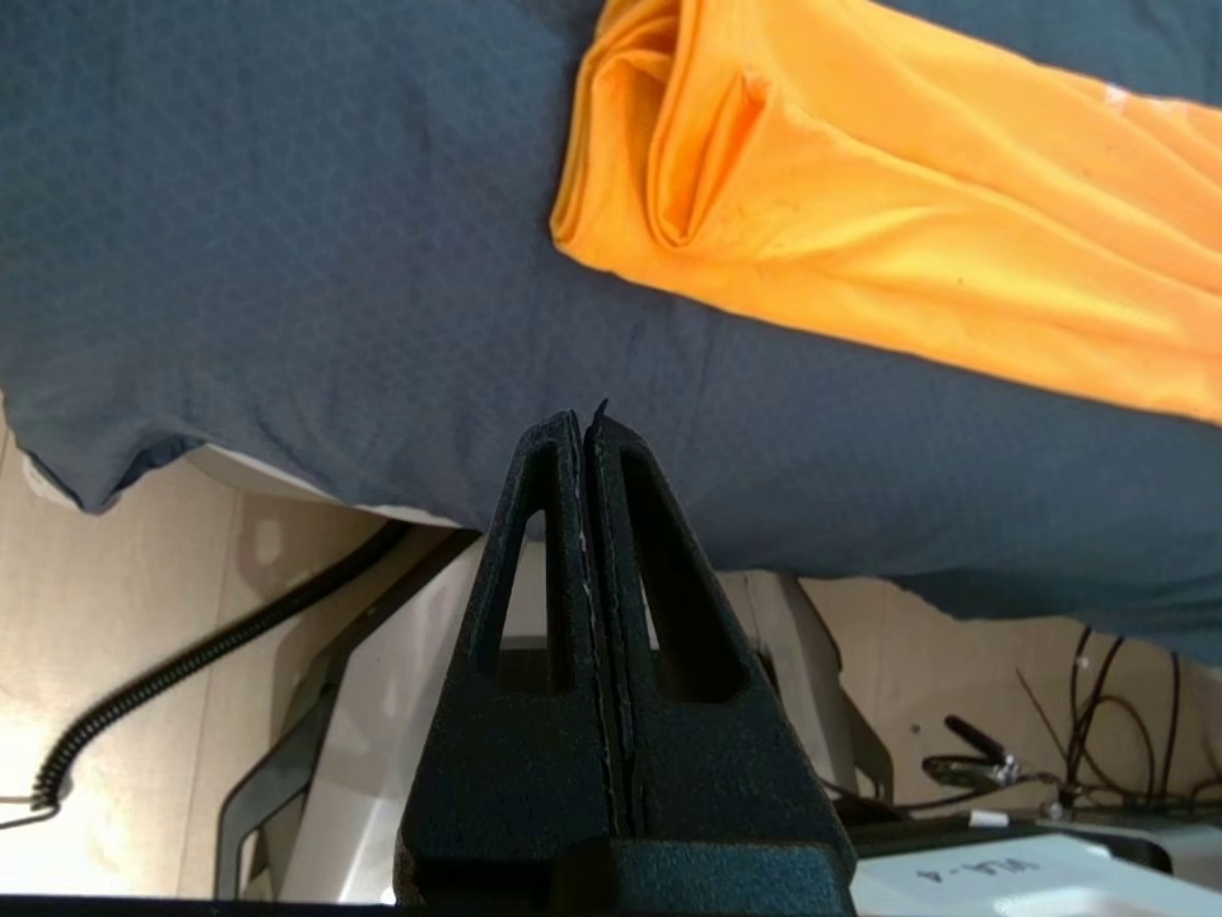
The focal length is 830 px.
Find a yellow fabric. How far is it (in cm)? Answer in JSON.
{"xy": [905, 192], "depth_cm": 31.6}
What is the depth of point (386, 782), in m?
0.593
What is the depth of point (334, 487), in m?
0.420
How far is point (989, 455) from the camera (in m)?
0.381
